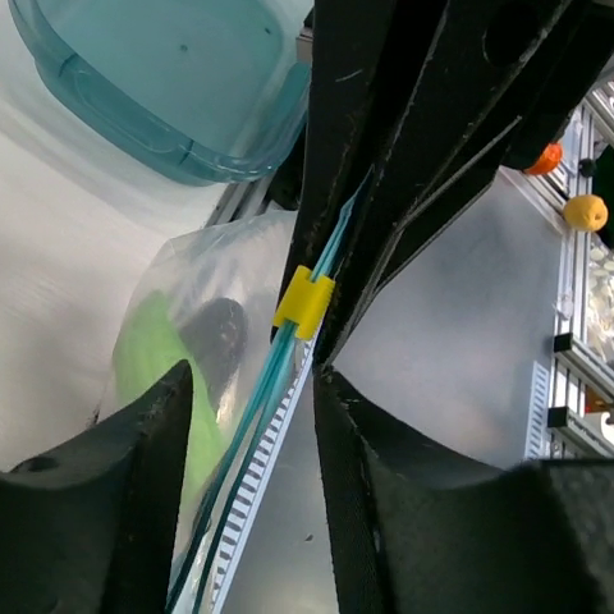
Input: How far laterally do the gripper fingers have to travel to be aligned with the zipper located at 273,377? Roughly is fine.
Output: 6 millimetres right
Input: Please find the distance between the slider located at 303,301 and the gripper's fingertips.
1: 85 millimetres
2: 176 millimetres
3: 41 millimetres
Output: 3: 41 millimetres
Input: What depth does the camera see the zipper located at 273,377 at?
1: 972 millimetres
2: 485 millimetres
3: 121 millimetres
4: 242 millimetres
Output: 3: 121 millimetres
